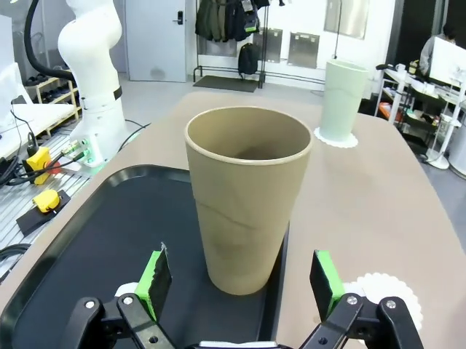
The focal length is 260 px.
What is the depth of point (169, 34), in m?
3.31
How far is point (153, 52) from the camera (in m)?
3.51
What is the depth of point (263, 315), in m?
0.22
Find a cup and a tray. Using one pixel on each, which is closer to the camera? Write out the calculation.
Cup: at (248, 152), depth ≈ 22.4 cm
Tray: at (143, 207), depth ≈ 33.3 cm
Compare the depths: 22.4 < 33.3
Closer to the camera: cup
